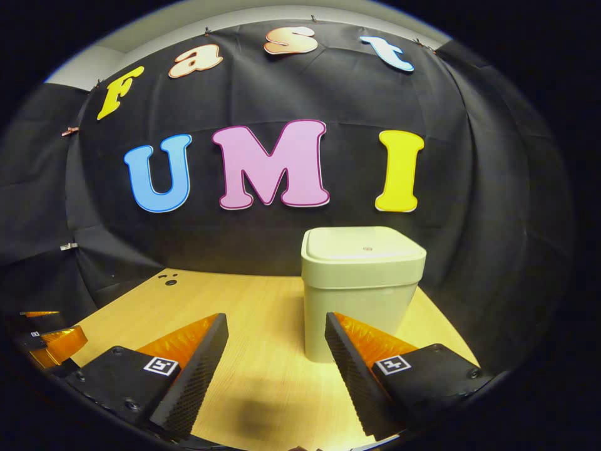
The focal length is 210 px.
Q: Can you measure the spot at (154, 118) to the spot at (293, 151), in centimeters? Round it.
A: 53
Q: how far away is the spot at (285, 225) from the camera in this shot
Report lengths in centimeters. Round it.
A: 66
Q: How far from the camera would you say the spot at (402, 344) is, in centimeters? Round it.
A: 9
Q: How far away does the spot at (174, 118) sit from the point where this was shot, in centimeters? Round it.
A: 50
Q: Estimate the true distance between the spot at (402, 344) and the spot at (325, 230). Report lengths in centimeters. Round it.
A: 35
